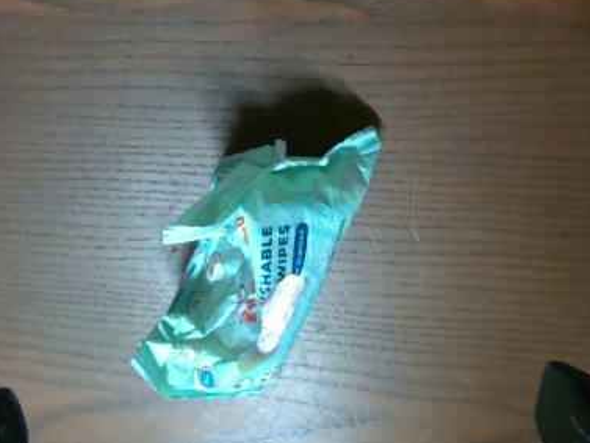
### What's the distance from my viewpoint to the spot at pixel column 299, row 215?
Its depth is about 16.1cm.

### How distant is the spot at pixel column 428, row 129 from the spot at pixel column 22, row 28?
They're about 14.9cm apart.

### How far is the spot at pixel column 352, row 340 from where the picture was taken?
The depth is 23.0cm.

### Hey, which is nearer the camera, the spot at pixel column 428, row 129 or the spot at pixel column 49, row 384?
the spot at pixel column 428, row 129

### Distance of the spot at pixel column 10, row 202 relative to the spot at pixel column 299, row 215?
It's about 12.8cm.

### What's the depth to the spot at pixel column 10, row 202?
It's about 20.5cm away.

### Give me the direct distance from the spot at pixel column 147, row 194 to the spot at pixel column 352, row 340.
approx 11.0cm

### How far into the scene is the spot at pixel column 22, row 28, counting from the camera?
I'd say 17.5cm.

